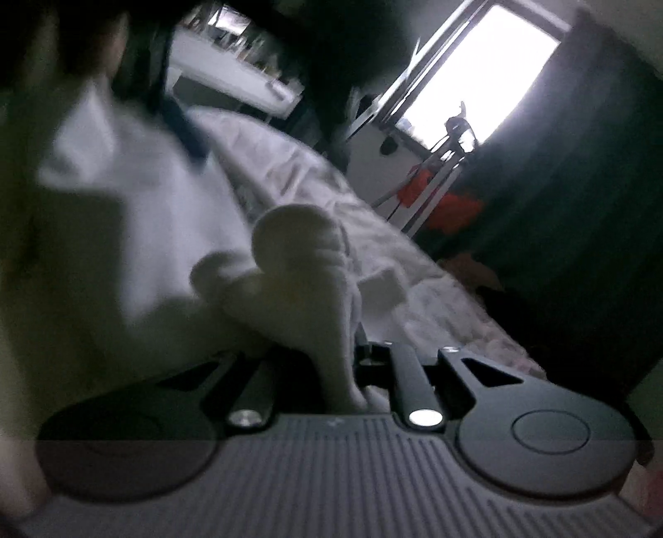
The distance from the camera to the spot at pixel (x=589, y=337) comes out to 1.18 meters.
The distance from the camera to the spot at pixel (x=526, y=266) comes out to 1.34 meters.
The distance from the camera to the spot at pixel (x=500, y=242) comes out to 1.40 meters.
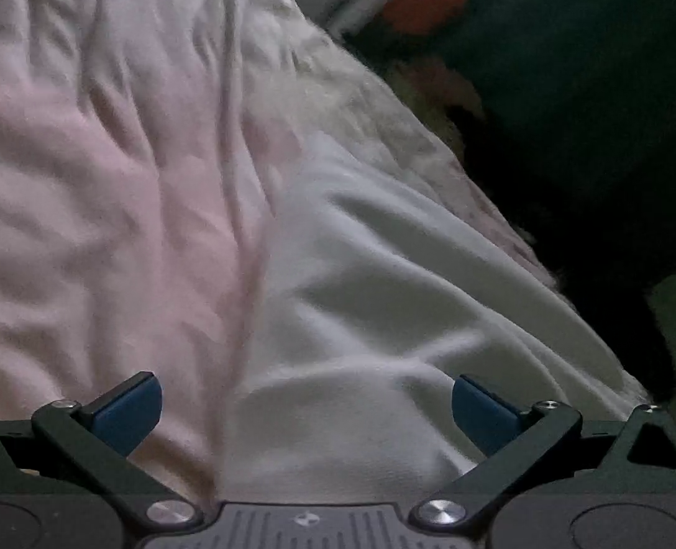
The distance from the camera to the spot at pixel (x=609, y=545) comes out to 0.05 meters.
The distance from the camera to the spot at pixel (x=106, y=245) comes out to 0.18 meters.
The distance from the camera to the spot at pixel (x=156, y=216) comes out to 0.22 meters.
